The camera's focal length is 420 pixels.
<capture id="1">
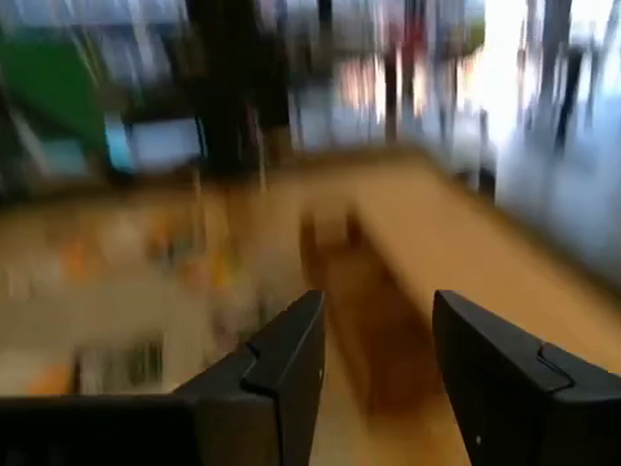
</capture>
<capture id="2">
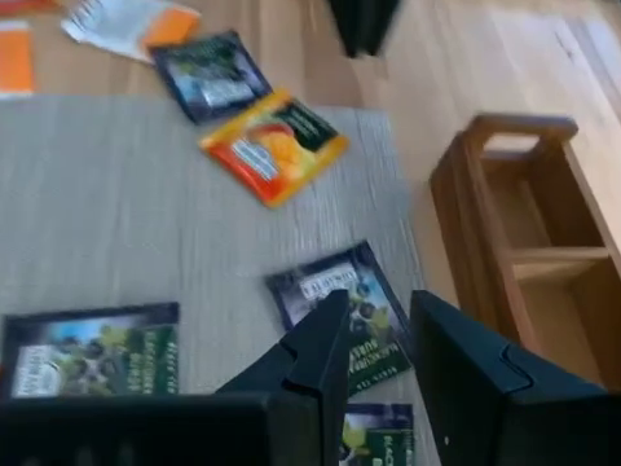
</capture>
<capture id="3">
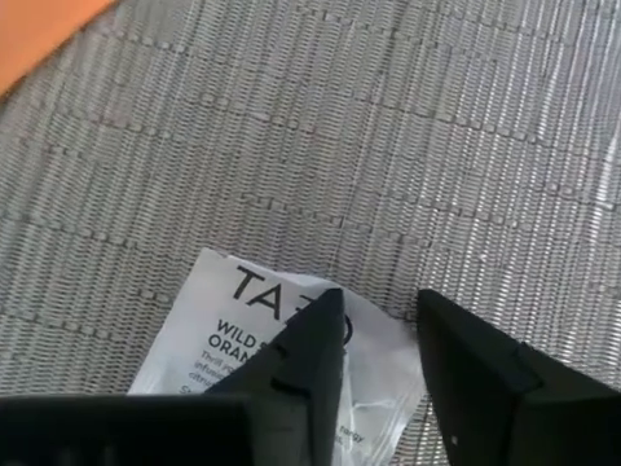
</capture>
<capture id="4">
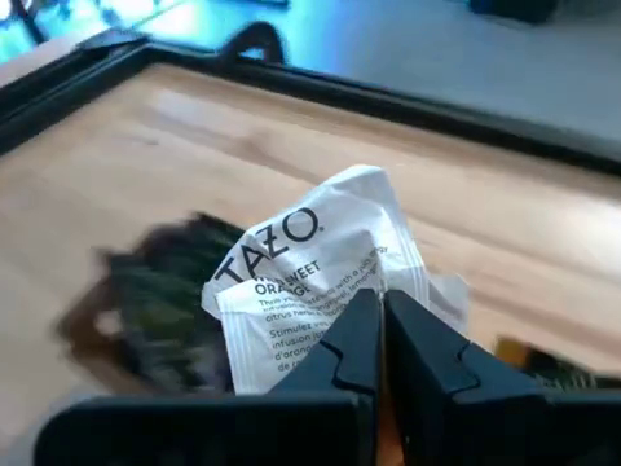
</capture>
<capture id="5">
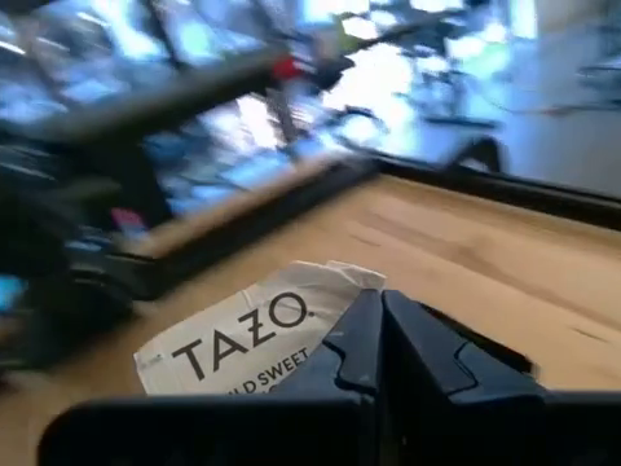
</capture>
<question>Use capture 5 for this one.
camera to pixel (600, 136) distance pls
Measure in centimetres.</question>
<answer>About 232.1 cm.</answer>
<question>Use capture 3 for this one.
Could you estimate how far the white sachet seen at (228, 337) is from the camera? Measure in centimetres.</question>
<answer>About 10.4 cm.</answer>
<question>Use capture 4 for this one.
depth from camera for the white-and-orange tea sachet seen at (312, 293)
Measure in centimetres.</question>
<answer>About 12.1 cm.</answer>
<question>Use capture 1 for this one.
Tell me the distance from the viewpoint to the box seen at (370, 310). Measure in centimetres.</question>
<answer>About 37.3 cm.</answer>
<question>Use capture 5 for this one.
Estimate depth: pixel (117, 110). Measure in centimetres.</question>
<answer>About 69.4 cm.</answer>
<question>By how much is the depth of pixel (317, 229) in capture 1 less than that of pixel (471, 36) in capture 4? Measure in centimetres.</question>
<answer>186.2 cm.</answer>
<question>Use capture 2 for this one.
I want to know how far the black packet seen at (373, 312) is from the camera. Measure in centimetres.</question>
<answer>About 23.1 cm.</answer>
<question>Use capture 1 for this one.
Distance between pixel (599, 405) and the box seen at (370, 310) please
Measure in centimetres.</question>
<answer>About 32.8 cm.</answer>
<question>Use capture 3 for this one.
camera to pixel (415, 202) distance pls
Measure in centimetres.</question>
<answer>About 10.3 cm.</answer>
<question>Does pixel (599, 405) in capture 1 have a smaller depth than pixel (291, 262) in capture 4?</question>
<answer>Yes.</answer>
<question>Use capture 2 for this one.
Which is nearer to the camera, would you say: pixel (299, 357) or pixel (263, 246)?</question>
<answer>Pixel (299, 357).</answer>
